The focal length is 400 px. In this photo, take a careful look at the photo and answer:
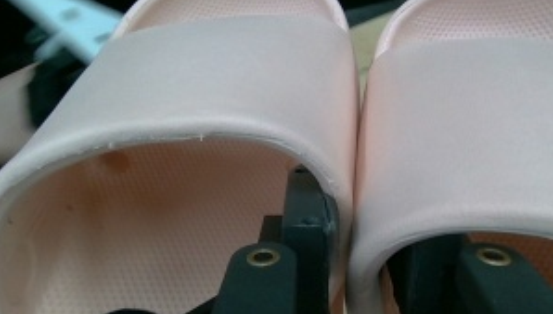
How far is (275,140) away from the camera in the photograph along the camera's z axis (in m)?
0.085

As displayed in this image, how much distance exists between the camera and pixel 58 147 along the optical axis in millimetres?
87

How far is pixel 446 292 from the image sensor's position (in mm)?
73

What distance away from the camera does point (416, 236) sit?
0.073 metres

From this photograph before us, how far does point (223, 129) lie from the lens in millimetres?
84

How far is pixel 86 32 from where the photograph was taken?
25.6cm

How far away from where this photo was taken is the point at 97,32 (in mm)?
260

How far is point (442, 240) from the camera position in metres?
0.071

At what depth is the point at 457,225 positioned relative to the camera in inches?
2.73
